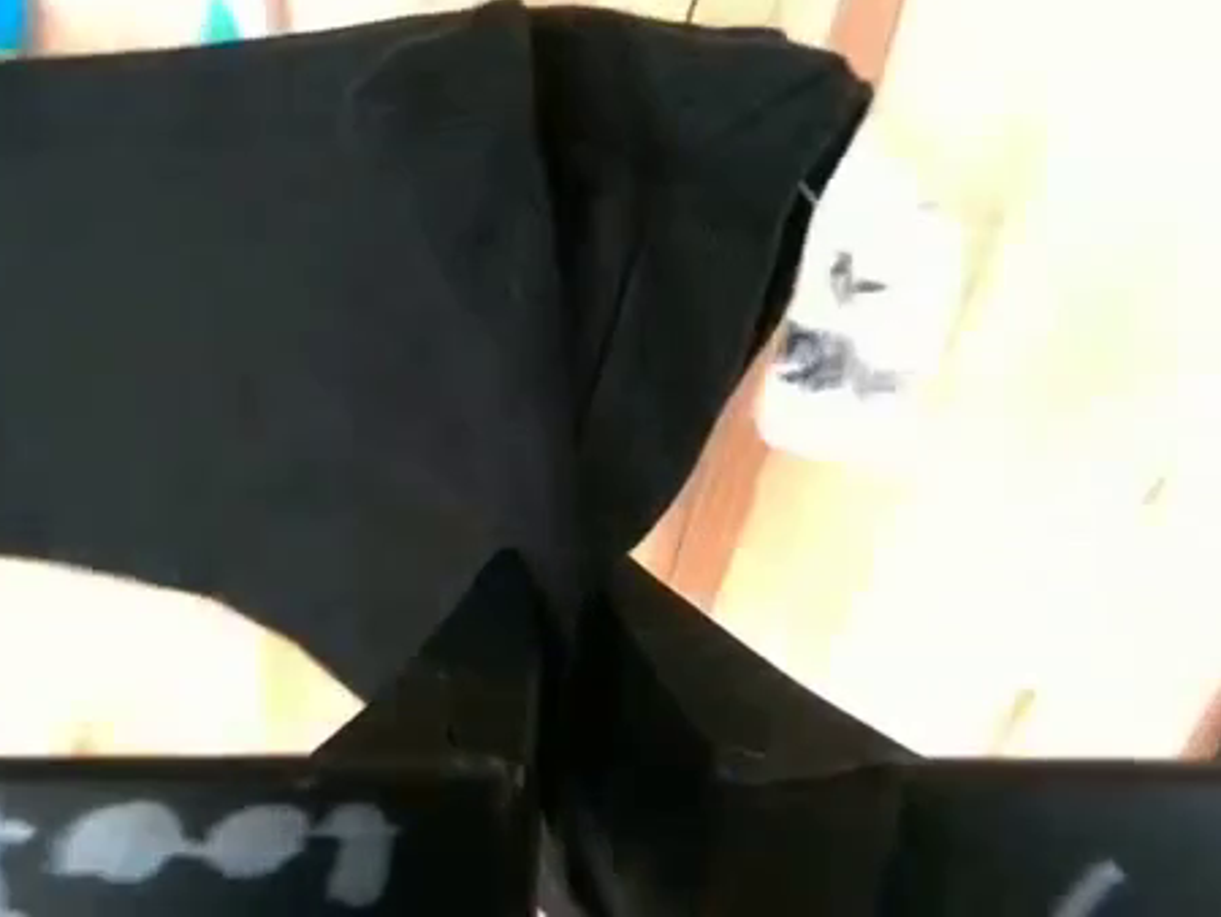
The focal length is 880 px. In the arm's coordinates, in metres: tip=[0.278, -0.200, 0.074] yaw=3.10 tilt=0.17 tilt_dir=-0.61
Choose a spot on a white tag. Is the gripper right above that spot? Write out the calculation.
White tag: at (850, 321)
Going straight down, the gripper lands at: (591, 440)
Gap right in the image ≈ 0.050 m
Gap up in the image ≈ 0.024 m
Image right, in the arm's axes = (cos(yaw), sin(yaw)) = (cos(3.10), sin(3.10)) = (-0.999, 0.042)
Image up, in the arm's axes = (-sin(yaw), cos(yaw)) = (-0.042, -0.999)
Move = gap right × image right + gap up × image up = 0.050 × (-0.999, 0.042) + 0.024 × (-0.042, -0.999) = (-0.051, -0.022) m
Goal = tip + move = (0.278, -0.200) + (-0.051, -0.022) = (0.227, -0.222) m
Length of the move = √((-0.051)² + (-0.022)²) = 0.056 m
Lined up (within 0.02 m)? 0.056 ≥ 0.02, so no
